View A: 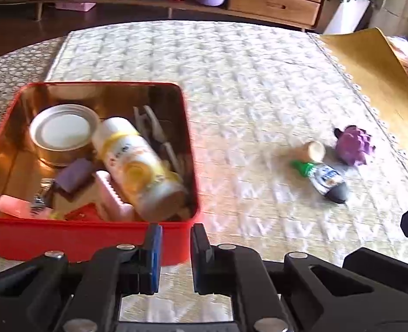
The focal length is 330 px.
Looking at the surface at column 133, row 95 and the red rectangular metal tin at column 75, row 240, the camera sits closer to the red rectangular metal tin at column 75, row 240.
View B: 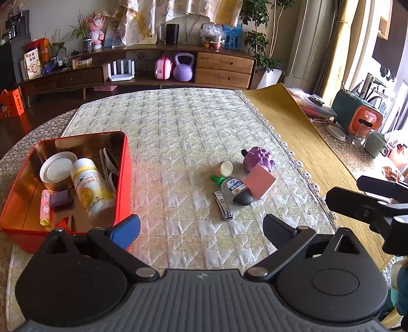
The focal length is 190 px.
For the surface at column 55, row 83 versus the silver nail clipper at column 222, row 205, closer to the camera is the silver nail clipper at column 222, row 205.
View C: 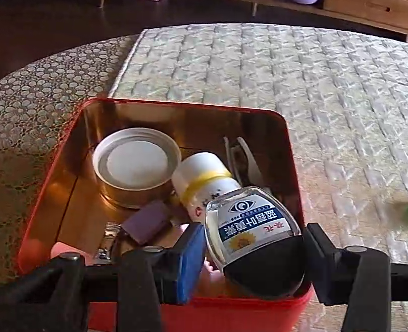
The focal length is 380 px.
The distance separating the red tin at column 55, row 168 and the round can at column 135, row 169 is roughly 0.070m.
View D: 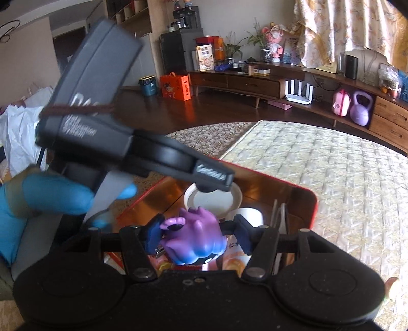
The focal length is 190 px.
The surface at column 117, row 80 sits 0.085m from the camera.
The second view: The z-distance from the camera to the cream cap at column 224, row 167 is 0.306m.
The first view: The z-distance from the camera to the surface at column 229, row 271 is 0.095m.
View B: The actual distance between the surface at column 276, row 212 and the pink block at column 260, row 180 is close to 0.056m.
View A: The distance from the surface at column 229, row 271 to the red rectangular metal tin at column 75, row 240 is 0.164m.
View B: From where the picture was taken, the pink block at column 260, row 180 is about 0.291m away.
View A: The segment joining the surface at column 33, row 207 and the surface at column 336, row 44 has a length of 0.693m.
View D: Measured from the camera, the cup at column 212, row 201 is 0.245m away.
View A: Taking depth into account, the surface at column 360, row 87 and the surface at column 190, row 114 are 0.352m apart.
